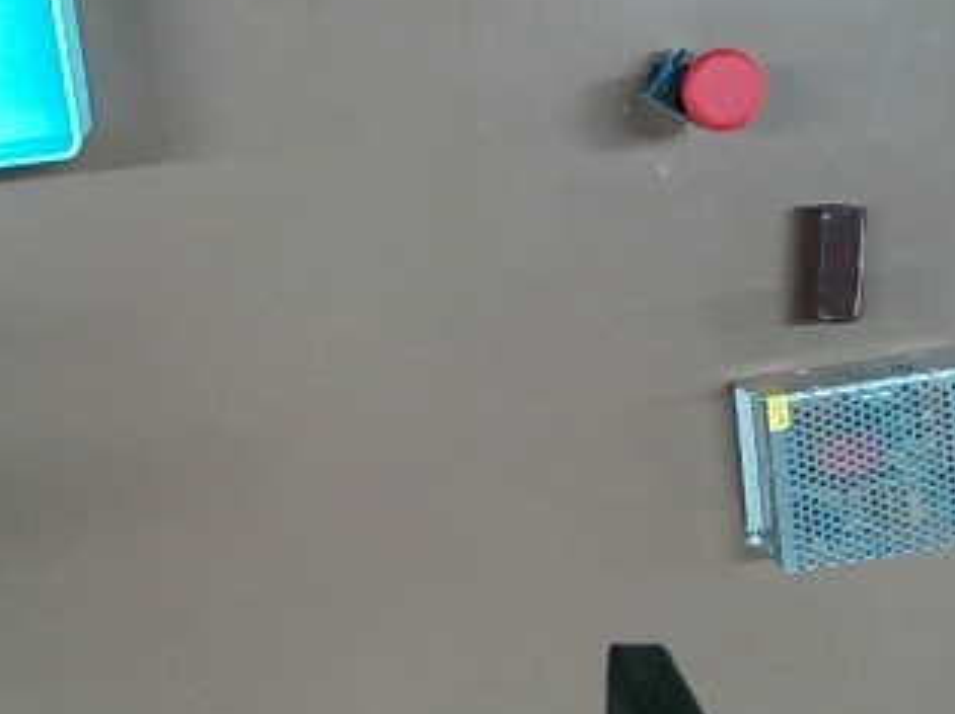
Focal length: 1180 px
need width of the red button
I need it in millimetres. 38 mm
Tell me the distance between the camera and the red button. I need it in millimetres. 541 mm
